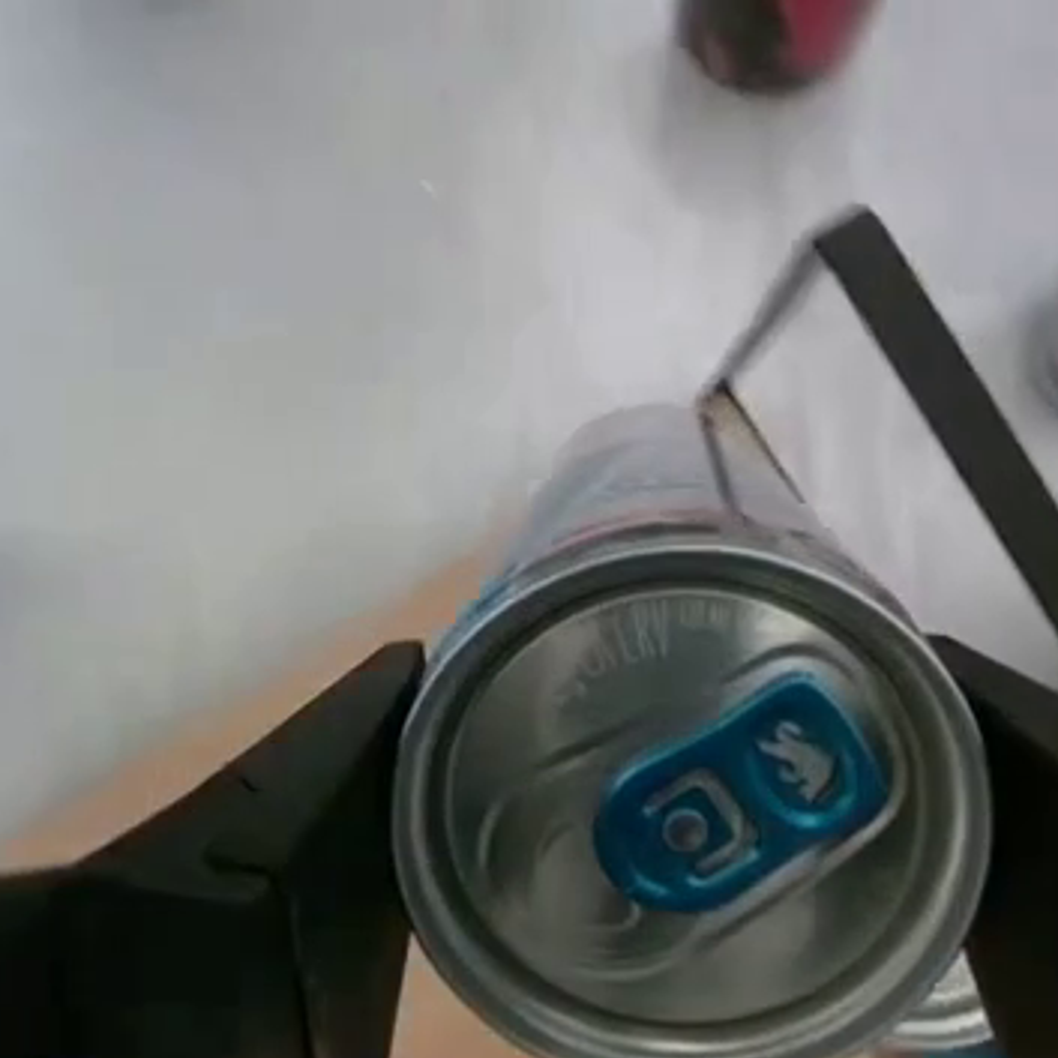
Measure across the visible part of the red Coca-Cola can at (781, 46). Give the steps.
True size ≈ 5.3 cm
Edges: (684, 46), (852, 46)
Size in pixels = 852 − 684 = 168 px
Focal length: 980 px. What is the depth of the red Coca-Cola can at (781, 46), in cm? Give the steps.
Depth = focal length × true size / size in pixels = 980 × 5.3 / 168 = 30.9 cm
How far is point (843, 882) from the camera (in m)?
0.07
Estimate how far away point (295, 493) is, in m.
0.33
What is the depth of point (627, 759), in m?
0.07
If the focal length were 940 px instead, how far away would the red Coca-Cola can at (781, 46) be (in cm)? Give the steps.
Depth = focal length × true size / size in pixels = 940 × 5.3 / 168 = 29.7 cm
